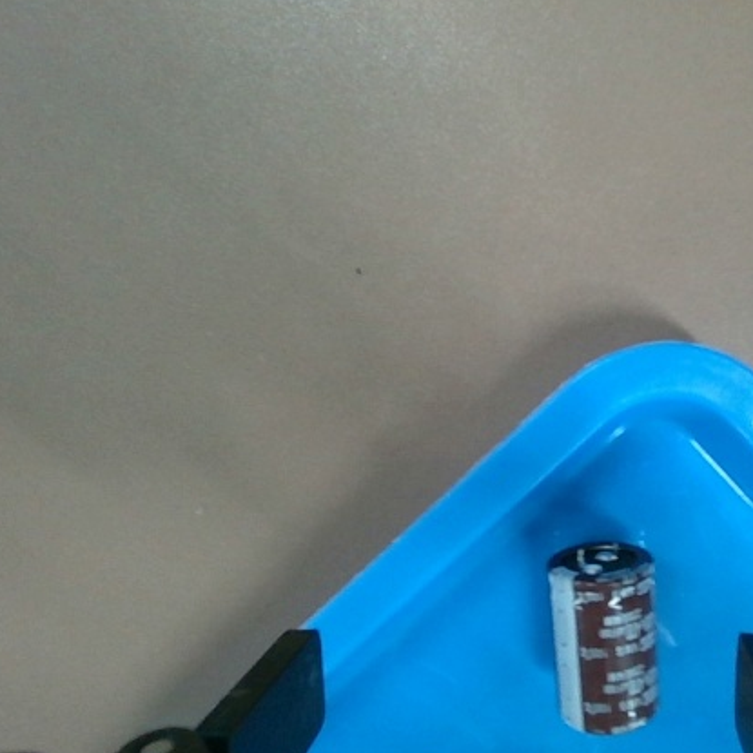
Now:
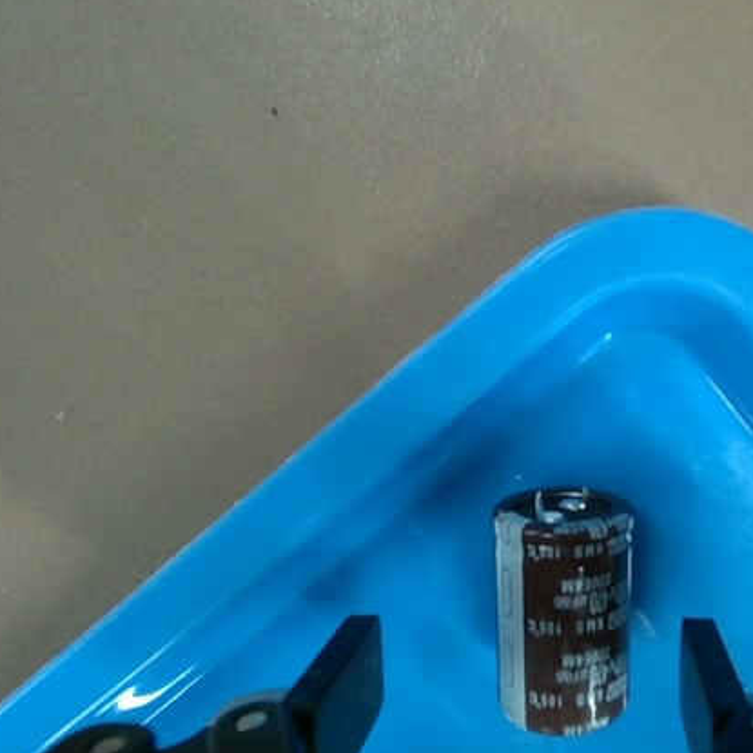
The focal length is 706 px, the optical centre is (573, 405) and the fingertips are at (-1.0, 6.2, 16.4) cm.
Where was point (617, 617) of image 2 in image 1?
[647, 641]
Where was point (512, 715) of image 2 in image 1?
[571, 722]
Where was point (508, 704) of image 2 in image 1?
[568, 713]
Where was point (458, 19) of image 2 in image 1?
[495, 196]
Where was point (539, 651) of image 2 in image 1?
[590, 671]
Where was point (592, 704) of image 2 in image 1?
[632, 709]
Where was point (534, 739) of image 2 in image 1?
[589, 739]
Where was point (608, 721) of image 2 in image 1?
[646, 721]
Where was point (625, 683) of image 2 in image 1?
[655, 691]
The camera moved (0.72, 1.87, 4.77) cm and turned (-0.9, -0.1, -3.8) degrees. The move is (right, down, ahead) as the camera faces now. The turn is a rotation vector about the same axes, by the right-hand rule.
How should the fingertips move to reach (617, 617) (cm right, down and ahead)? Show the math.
Match in image 1: (647, 641)
Lens distortion: small
Corrected for the turn = (647, 641) rotated by (0.9, 0.1, 3.8) degrees = (633, 633)
Shift in x = 633 − 617 = 16 px
Pixels from centre = 633 − 573 = 60 px
Depth = (focal length × move right − pixels from centre × move ahead) ÷ shift = (706 × 0.72 − 60 × 4.77) ÷ 16 = (508.32 − 286.2) ÷ 16 = 222.12 ÷ 16 = 13.9 cm
Right of the camera = (x − centre x) × depth ÷ focal length = (617 − 573) × 13.9 ÷ 706 = 0.9 cm
Down from the camera = (y − centre y) × depth ÷ focal length = (617 − 405) × 13.9 ÷ 706 = 4.2 cm
Offset = (right, down, depth) − fingertips = (0.9, 4.2, 13.9) − (-1.0, 6.2, 16.4) = (1.9, -2.0, -2.5) cm
Is that point where the fingertips would close? no
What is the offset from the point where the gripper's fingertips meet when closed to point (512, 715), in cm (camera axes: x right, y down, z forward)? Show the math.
Match in image 1: (571, 722)
Lens distortion: small
Corrected for the turn = (571, 722) rotated by (0.9, 0.1, 3.8) degrees = (552, 708)
Shift in x = 552 − 512 = 40 px
Pixels from centre = 552 − 573 = -21 px
Depth = (focal length × move right − pixels from centre × move ahead) ÷ shift = (706 × 0.72 − (-21) × 4.77) ÷ 40 = (508.32 − (-100.17)) ÷ 40 = 608.49 ÷ 40 = 15.2 cm
Right of the camera = (x − centre x) × depth ÷ focal length = (512 − 573) × 15.2 ÷ 706 = -1.3 cm
Down from the camera = (y − centre y) × depth ÷ focal length = (715 − 405) × 15.2 ÷ 706 = 6.7 cm
Offset = (right, down, depth) − fingertips = (-1.3, 6.7, 15.2) − (-1.0, 6.2, 16.4) = (-0.3, 0.5, -1.2) cm
Is that point where the fingertips would close? yes
